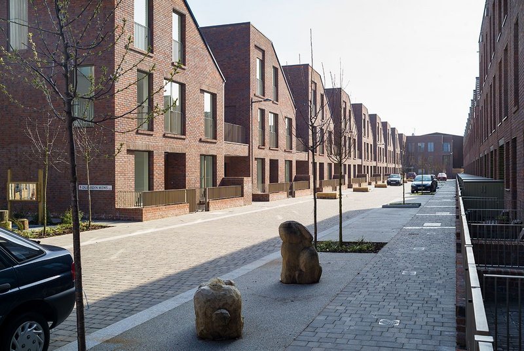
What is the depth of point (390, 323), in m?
5.812
